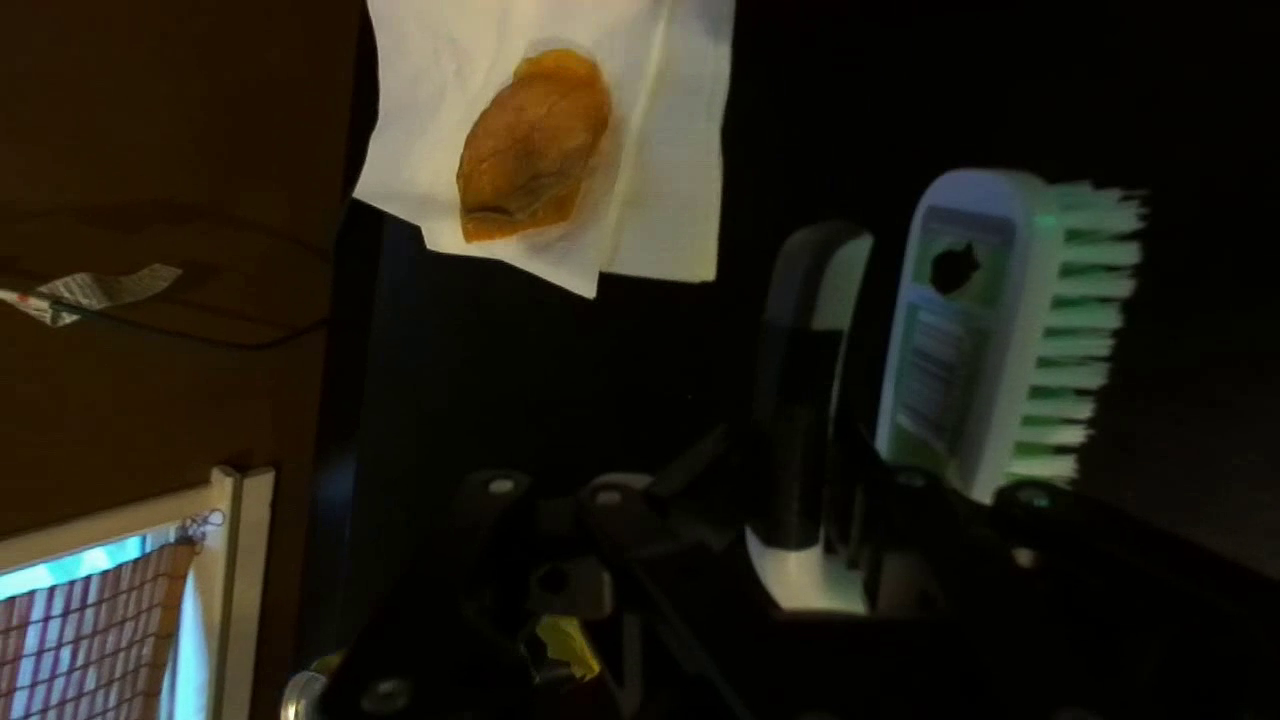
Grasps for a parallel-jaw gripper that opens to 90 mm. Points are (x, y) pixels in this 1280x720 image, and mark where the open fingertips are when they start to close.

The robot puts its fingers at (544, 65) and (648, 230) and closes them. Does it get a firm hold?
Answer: No

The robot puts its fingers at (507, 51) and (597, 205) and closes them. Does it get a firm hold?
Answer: Yes

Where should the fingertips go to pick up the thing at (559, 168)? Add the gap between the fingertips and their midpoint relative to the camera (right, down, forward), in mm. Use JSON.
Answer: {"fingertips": [[490, 79], [584, 205]], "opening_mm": 77, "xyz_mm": [-49, -100, 329]}

